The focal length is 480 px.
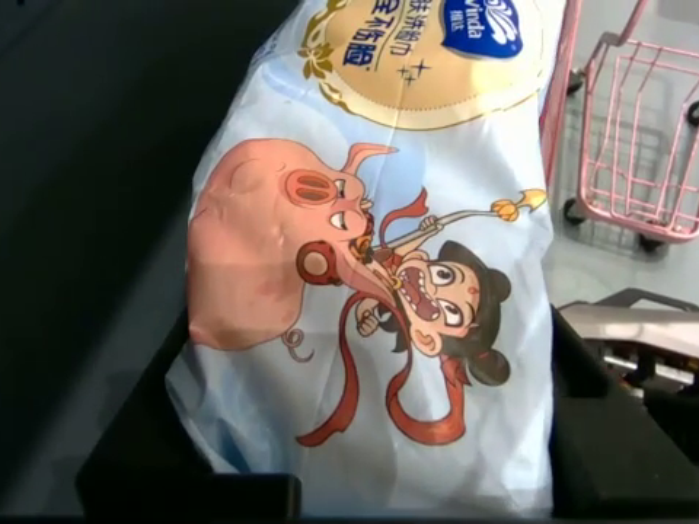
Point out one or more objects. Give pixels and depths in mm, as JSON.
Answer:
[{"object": "pink cart", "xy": [656, 131], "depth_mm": 1519}]

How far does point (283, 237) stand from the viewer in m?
0.093

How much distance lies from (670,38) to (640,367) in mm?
1377

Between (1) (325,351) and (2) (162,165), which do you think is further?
(2) (162,165)

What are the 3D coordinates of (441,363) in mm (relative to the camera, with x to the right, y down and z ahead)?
(15, 17, 80)

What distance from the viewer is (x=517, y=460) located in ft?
0.244

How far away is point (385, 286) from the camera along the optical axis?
87 mm

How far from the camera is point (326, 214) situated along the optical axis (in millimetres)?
95

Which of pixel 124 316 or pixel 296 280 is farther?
pixel 124 316

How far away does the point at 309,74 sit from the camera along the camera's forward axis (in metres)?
0.118

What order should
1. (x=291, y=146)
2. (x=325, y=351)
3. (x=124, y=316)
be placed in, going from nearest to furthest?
(x=325, y=351)
(x=291, y=146)
(x=124, y=316)

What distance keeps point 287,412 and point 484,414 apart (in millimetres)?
31

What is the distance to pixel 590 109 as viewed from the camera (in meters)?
1.506

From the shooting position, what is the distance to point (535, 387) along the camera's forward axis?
81mm

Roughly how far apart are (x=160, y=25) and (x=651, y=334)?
99.5 cm

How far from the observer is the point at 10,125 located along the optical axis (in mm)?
249

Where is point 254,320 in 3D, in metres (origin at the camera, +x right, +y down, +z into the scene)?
(-0.017, 0.011, 0.085)

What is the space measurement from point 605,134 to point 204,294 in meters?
1.658
